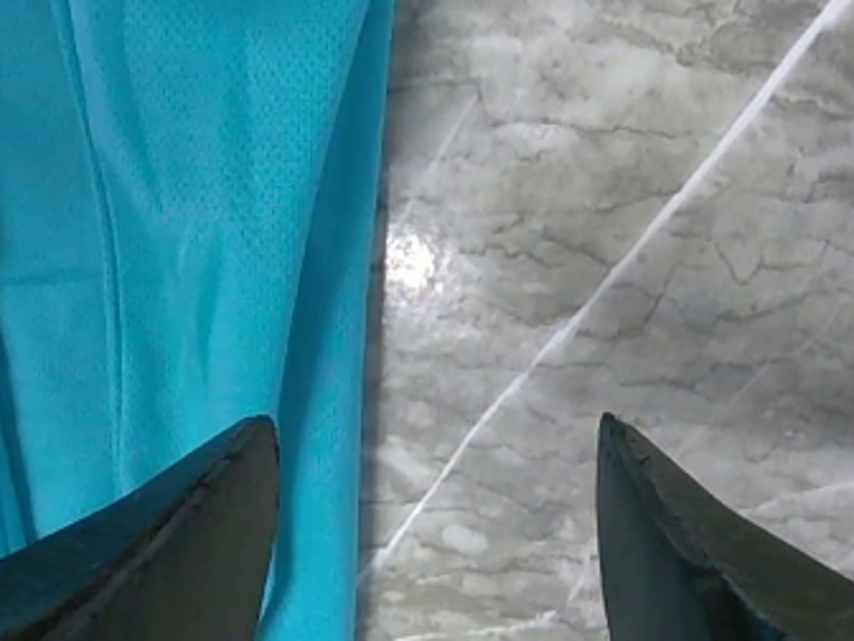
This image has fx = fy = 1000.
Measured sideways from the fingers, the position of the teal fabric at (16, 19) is 88 mm to the left.
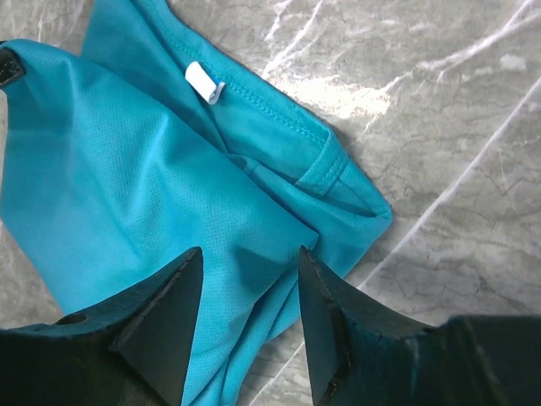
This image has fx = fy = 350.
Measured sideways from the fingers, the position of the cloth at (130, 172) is 63 mm to the left.
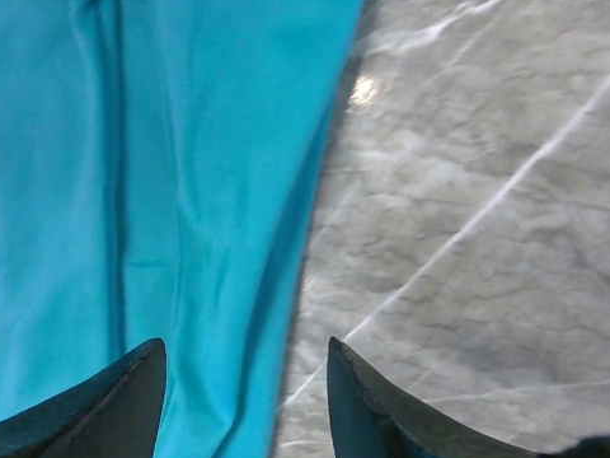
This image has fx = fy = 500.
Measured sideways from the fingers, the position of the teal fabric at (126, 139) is 58 mm to the left.
